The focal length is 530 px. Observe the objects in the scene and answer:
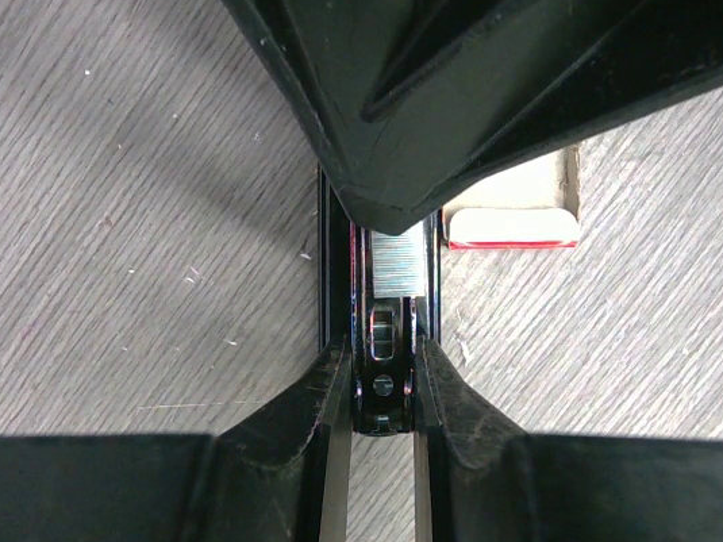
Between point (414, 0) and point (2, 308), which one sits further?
point (2, 308)

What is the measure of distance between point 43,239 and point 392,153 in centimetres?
12.0

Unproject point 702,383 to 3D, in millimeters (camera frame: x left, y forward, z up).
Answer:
(-112, 166, -37)

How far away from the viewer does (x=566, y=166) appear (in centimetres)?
15.5

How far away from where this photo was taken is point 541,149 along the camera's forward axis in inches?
3.10

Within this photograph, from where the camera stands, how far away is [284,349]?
6.38 inches

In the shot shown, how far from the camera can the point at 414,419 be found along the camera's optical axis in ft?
0.291

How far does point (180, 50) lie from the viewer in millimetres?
151

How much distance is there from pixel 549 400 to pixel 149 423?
12.6 cm

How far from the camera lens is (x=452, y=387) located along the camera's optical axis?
103 mm

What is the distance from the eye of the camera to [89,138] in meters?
0.154

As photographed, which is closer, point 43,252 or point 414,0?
point 414,0

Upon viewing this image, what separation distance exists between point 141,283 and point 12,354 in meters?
0.044

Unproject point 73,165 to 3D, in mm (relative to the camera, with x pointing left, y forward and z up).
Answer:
(82, 155, 30)

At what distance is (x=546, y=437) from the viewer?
34 millimetres

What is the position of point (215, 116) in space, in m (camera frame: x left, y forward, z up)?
(0.041, 0.154, 0.044)

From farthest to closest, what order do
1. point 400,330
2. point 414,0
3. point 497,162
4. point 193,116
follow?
point 193,116 > point 400,330 > point 497,162 > point 414,0

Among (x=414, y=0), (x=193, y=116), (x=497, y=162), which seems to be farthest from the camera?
(x=193, y=116)

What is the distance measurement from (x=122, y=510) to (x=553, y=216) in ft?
0.464

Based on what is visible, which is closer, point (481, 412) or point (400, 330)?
point (481, 412)

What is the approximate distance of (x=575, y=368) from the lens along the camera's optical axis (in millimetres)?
165

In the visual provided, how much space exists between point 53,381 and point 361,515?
0.104m

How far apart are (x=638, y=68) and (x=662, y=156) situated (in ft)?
0.363
